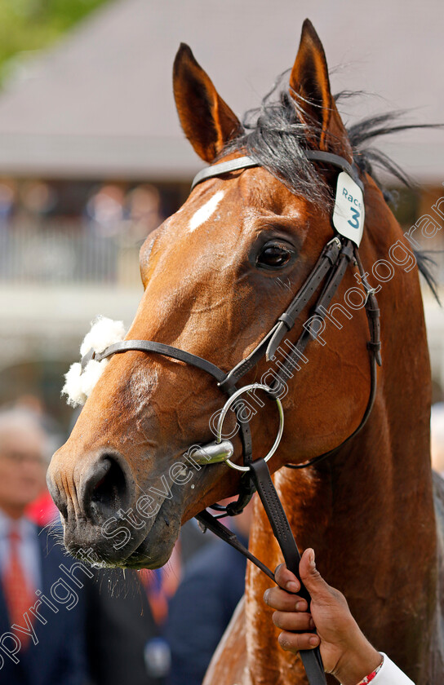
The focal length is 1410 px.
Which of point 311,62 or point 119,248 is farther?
point 119,248

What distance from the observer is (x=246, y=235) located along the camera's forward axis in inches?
160

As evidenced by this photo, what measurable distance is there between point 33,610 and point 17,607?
0.56 ft

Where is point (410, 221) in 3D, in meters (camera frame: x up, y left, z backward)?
(3.11, -4.83, -36.06)

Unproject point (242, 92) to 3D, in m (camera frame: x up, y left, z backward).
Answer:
(6.55, -0.55, -36.81)

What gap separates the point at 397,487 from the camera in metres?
4.64

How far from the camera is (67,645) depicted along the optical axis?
8414 mm

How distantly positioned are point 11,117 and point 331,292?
3437cm

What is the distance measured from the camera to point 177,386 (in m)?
3.77

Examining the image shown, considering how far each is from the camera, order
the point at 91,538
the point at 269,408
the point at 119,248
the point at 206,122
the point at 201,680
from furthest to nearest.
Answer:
1. the point at 119,248
2. the point at 201,680
3. the point at 206,122
4. the point at 269,408
5. the point at 91,538

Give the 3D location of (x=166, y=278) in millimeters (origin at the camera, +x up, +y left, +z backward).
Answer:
(184, 160, -4035)

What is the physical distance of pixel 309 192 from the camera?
4.31 m

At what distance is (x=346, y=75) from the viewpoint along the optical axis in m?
5.41

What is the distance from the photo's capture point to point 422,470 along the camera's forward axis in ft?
15.6

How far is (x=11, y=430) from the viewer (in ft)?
30.7

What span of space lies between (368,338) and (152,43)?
125 ft

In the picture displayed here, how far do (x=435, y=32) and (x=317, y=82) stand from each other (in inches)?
1427

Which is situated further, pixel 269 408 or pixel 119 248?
pixel 119 248

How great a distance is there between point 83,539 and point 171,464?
34cm

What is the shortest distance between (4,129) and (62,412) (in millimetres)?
8136

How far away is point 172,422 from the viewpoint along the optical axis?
3.72 m

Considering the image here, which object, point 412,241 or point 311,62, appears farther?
point 412,241

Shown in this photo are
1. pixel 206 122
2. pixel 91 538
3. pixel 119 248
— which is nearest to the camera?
pixel 91 538
